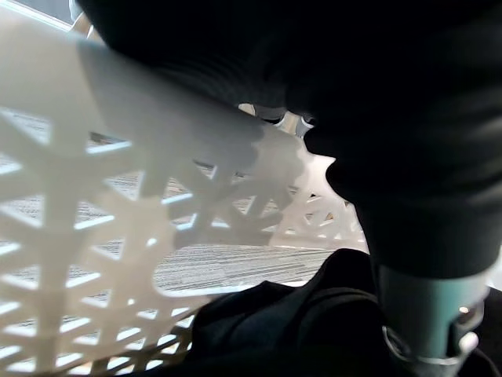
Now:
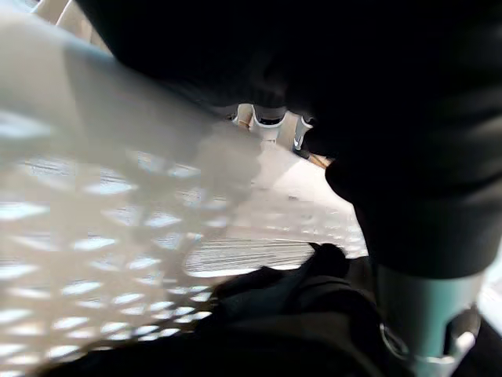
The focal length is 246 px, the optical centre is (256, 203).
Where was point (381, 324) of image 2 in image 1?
on the gripper
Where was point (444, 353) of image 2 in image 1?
on the gripper
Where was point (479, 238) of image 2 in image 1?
on the gripper
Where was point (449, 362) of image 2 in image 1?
on the gripper
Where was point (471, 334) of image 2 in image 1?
on the gripper
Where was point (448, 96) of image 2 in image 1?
on the gripper
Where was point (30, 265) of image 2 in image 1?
out of view
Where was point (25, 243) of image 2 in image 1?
out of view
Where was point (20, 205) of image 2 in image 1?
out of view
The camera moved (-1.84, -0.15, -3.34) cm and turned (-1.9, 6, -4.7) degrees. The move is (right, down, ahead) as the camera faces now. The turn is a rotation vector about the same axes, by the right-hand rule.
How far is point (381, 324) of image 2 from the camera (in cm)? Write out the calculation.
In image 1: it moves with the camera, so can't triangulate
Estimated depth ≈ 9.6 cm
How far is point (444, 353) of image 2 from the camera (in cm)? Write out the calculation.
In image 1: it moves with the camera, so can't triangulate
Estimated depth ≈ 8.3 cm
